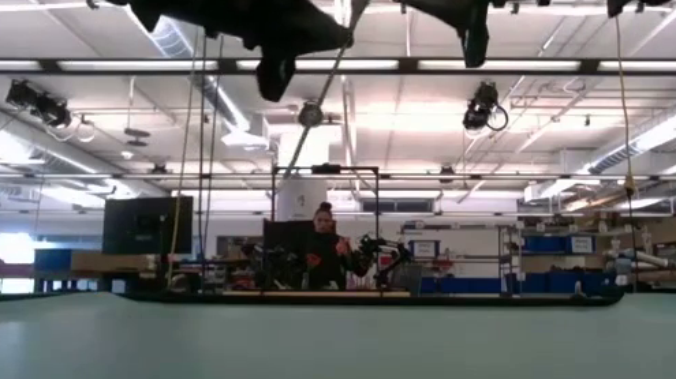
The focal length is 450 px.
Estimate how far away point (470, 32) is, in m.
0.47
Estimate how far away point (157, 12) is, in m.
0.46
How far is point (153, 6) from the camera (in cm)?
44.5
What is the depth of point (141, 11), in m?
0.44
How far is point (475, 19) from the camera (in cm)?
45.6
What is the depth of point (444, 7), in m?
0.43
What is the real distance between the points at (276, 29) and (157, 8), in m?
0.13
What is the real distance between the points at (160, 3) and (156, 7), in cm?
1.0
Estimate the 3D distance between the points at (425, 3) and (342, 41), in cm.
8.9
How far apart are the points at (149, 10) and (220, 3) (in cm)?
8.3
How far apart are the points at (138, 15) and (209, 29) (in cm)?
6.8
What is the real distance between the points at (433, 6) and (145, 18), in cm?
28.6
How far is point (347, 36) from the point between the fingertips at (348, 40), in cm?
0.5
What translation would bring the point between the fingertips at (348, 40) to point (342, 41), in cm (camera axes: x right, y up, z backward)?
-0.7, -0.3, 0.5
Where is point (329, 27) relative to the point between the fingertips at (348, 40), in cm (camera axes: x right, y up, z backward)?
-1.8, 0.8, 0.9
